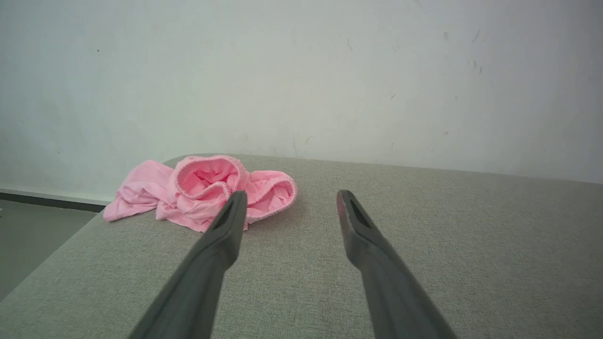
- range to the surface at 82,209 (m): 0.931
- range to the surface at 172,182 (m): 0.314
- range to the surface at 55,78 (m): 0.636
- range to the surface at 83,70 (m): 0.617
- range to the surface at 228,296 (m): 0.232
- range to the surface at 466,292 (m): 0.233
